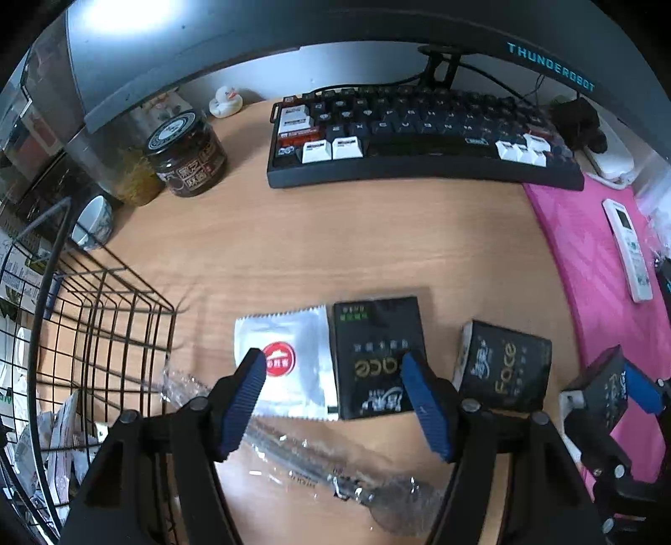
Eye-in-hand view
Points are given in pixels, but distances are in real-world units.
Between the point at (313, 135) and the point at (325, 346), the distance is 16 centimetres.
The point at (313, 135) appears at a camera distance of 18 centimetres.
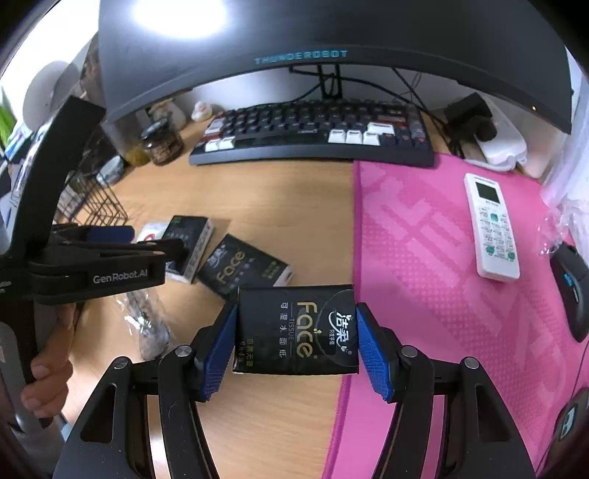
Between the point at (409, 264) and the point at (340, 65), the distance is 29 centimetres.
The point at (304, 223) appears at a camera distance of 19 centimetres.
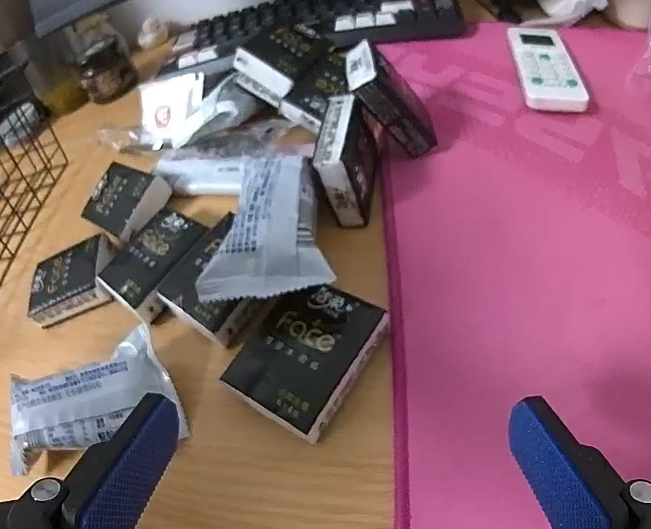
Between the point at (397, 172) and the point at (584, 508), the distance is 21 centimetres.
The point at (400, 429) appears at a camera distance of 17 centimetres.
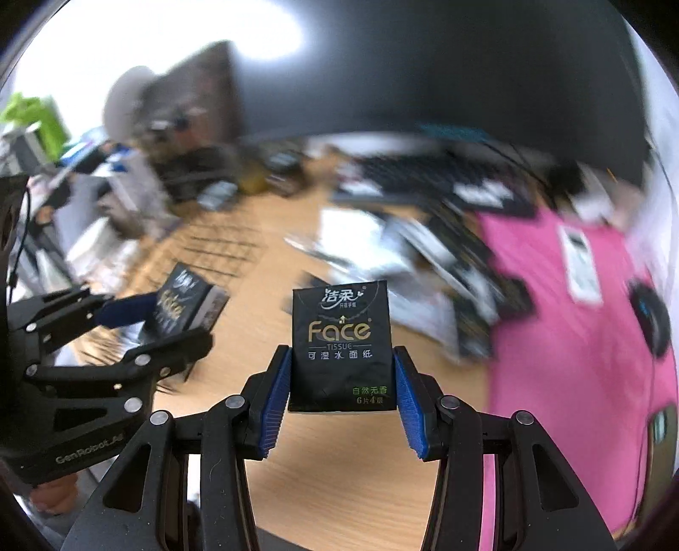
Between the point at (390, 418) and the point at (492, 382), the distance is 9 centimetres.
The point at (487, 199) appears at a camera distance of 30 centimetres.
